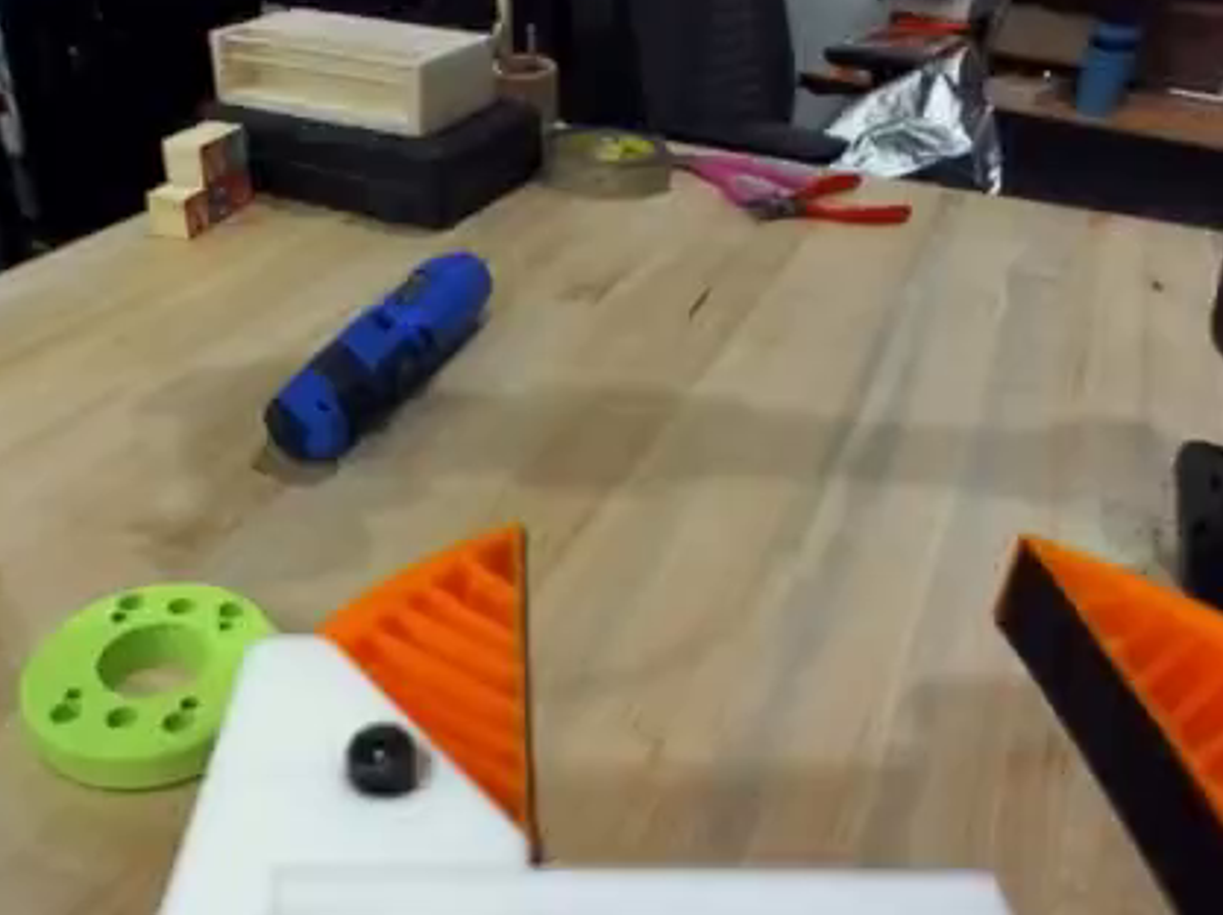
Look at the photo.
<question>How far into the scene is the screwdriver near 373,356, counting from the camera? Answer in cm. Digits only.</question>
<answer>54.2</answer>
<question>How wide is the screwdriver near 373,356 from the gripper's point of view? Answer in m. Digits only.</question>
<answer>0.050</answer>
